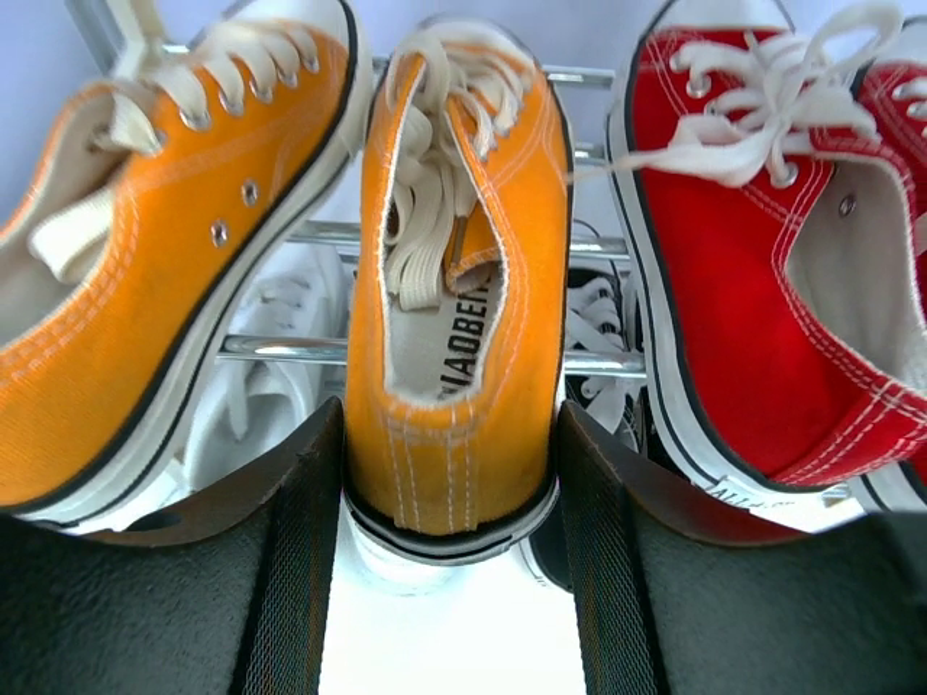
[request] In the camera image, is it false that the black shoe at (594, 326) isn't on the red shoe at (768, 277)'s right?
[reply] No.
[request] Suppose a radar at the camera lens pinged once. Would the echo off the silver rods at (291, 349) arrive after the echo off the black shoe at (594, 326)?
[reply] No.
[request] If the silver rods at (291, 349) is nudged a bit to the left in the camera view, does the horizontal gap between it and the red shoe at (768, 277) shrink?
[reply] No.
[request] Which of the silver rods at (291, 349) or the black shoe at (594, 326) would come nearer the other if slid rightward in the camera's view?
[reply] The silver rods.
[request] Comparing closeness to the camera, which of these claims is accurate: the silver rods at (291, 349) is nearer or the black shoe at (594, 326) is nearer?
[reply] The silver rods is nearer.
